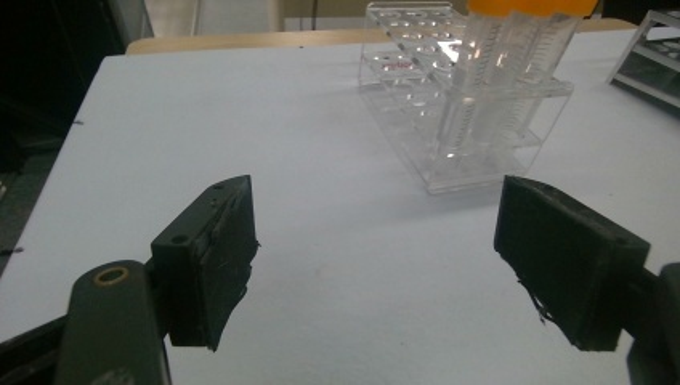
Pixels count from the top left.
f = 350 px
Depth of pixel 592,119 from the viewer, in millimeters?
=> 320mm
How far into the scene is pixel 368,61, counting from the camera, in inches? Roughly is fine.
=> 12in
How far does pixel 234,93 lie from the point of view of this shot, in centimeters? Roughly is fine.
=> 32cm
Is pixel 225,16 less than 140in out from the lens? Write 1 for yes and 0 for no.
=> 1
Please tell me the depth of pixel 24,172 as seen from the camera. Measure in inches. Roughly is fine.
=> 44in
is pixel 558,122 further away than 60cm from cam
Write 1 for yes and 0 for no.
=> 0
